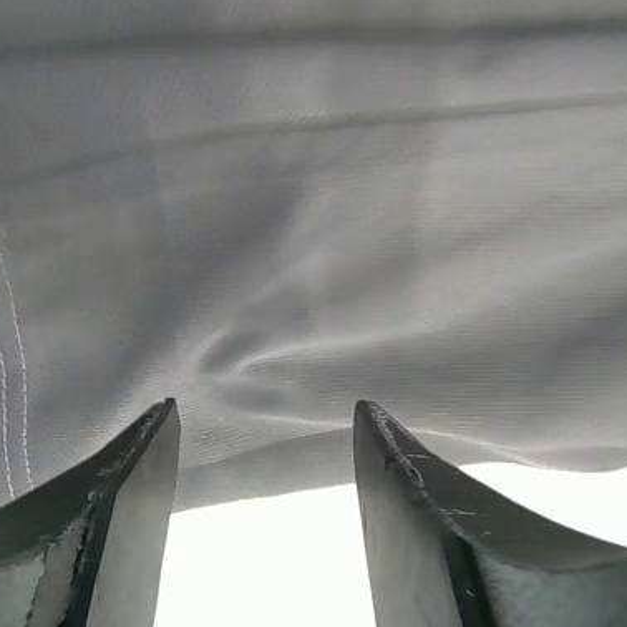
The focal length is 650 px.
Along the tool axis, the grey fabric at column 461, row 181 sits beyond the tool tip by 44 millimetres.
Centering the tool tip on the grey fabric calls for a sideways translation of 47 millimetres right.
